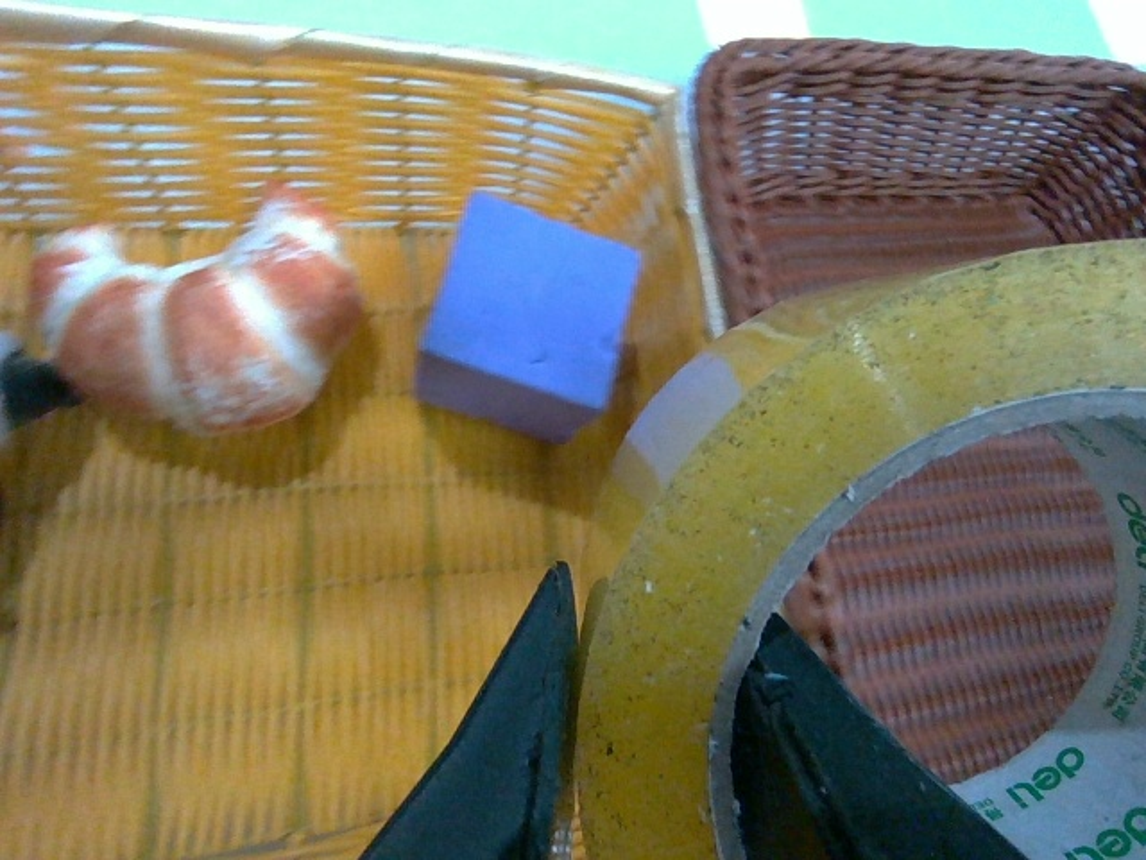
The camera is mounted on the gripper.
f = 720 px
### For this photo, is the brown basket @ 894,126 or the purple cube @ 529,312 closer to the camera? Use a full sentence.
Of the brown basket @ 894,126 and the purple cube @ 529,312, the one in front from the camera's view is the purple cube.

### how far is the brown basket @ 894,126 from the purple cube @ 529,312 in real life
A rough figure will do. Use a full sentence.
The distance separating the purple cube @ 529,312 and the brown basket @ 894,126 is roughly 21 centimeters.

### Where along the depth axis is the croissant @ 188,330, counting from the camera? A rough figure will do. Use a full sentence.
Looking through the camera, the croissant @ 188,330 is about 21 centimeters away.

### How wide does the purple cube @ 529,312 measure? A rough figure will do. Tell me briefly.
The true width of the purple cube @ 529,312 is 6 centimeters.

